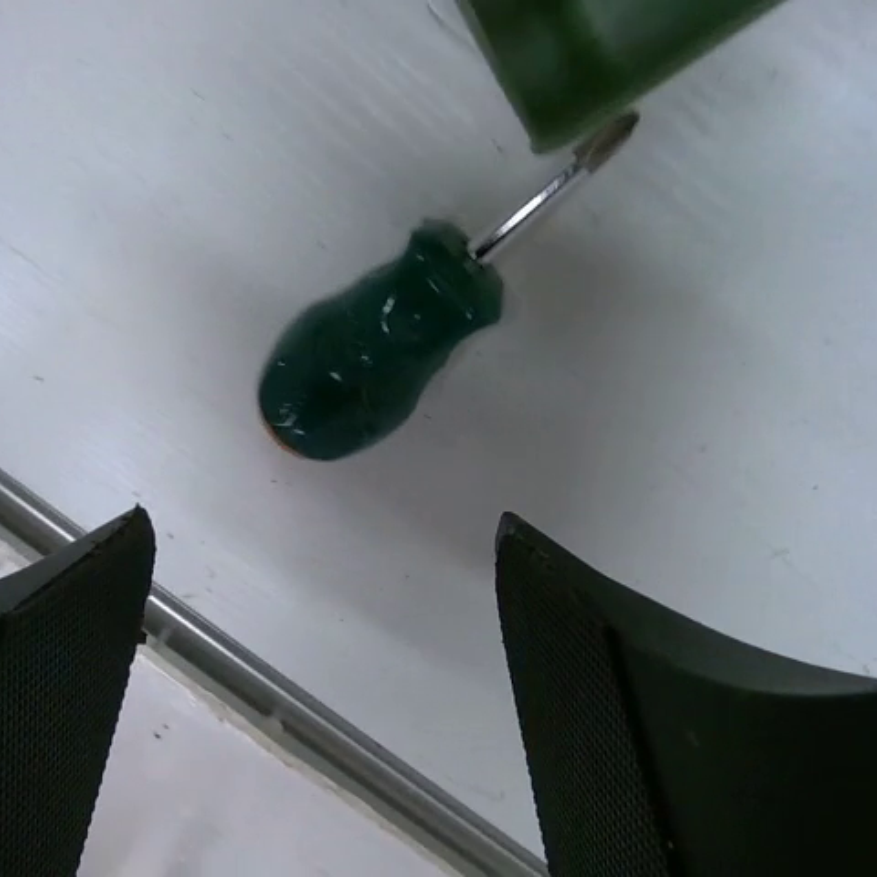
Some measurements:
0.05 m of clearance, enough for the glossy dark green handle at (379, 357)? Yep
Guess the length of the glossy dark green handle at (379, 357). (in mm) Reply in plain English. Physically, the glossy dark green handle at (379, 357) is about 58 mm in length.
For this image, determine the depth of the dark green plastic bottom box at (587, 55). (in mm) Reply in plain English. The dark green plastic bottom box at (587, 55) has a depth from the camera of 128 mm.
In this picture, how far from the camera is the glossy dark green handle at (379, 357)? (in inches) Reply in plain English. From the lens, the glossy dark green handle at (379, 357) is about 6 in away.
